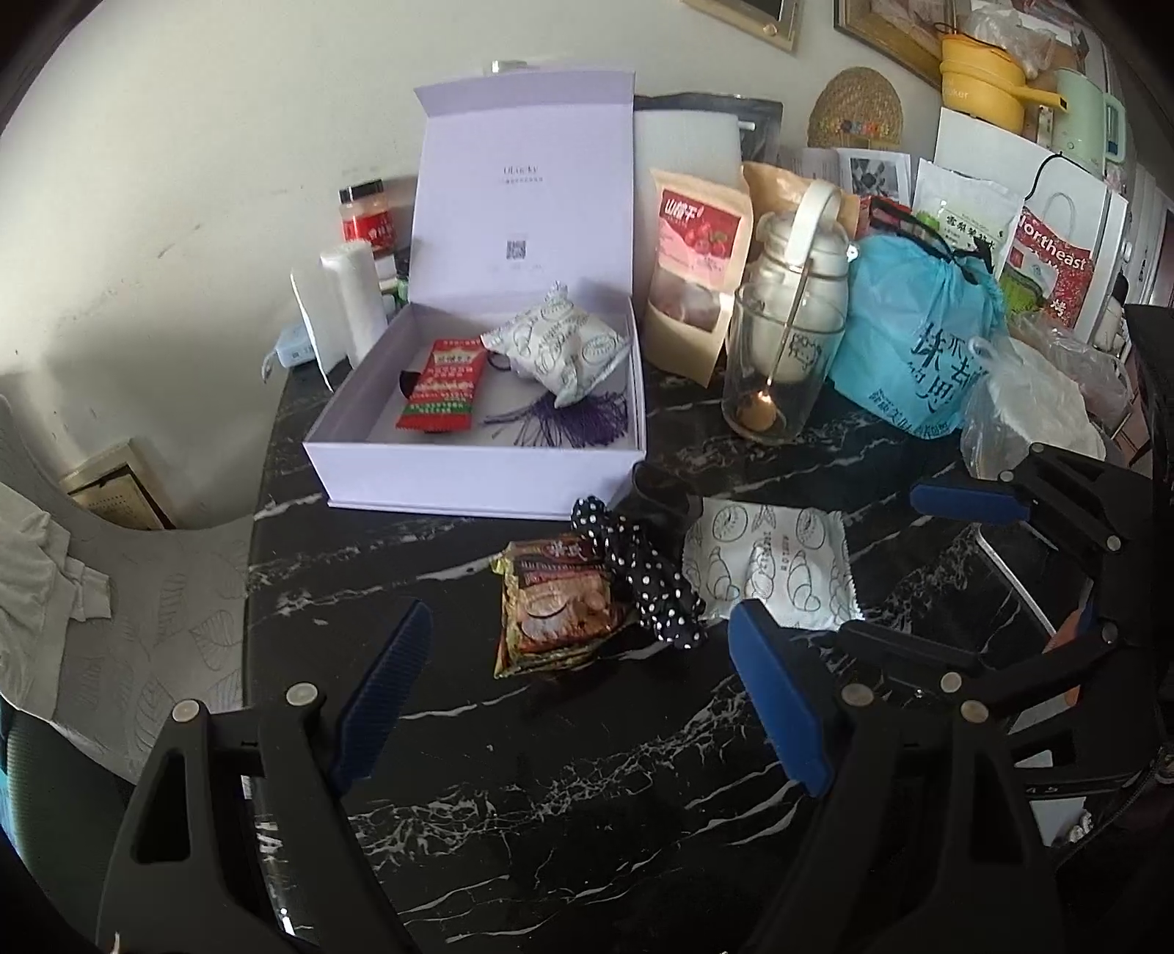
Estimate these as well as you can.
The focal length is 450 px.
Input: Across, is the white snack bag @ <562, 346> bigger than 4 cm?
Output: Yes
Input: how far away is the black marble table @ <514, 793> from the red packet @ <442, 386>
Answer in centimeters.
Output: 30.2
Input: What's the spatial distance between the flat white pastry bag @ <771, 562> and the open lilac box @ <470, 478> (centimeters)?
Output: 18.4
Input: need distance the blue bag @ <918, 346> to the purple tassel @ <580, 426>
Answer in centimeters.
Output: 30.1
